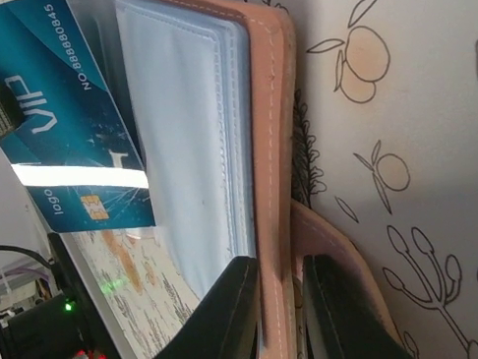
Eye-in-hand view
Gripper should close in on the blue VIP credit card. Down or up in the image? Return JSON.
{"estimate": "up"}
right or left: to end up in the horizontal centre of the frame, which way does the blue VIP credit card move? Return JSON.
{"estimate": "right"}
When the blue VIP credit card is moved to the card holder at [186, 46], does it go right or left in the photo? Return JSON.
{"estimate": "right"}
